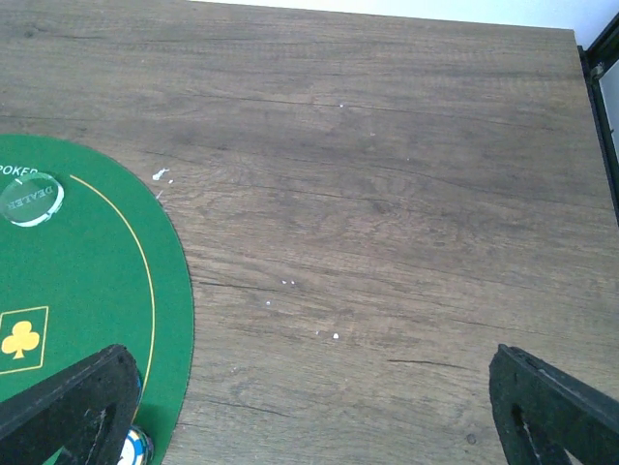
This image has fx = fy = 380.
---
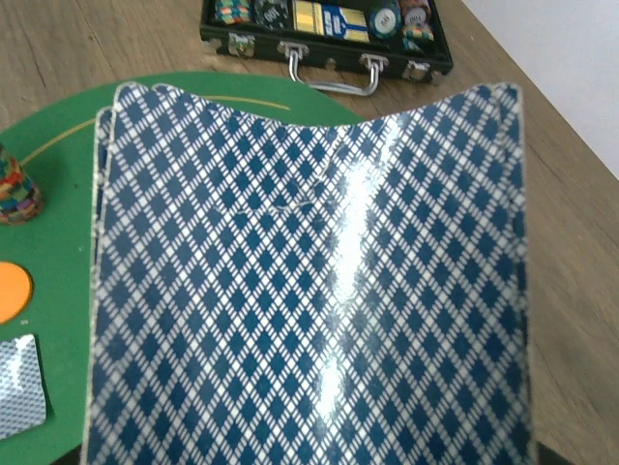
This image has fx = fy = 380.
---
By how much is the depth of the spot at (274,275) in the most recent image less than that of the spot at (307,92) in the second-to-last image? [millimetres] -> 406
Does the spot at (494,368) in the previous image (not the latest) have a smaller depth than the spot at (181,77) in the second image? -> Yes
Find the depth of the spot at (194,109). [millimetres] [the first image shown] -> 452
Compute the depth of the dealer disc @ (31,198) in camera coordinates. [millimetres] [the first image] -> 396
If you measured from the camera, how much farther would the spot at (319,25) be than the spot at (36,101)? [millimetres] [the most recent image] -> 92
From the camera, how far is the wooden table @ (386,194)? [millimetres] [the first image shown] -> 406
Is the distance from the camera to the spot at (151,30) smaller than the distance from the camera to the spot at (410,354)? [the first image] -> No
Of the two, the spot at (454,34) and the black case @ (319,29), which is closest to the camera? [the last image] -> black case @ (319,29)
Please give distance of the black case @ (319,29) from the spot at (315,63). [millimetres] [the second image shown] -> 40
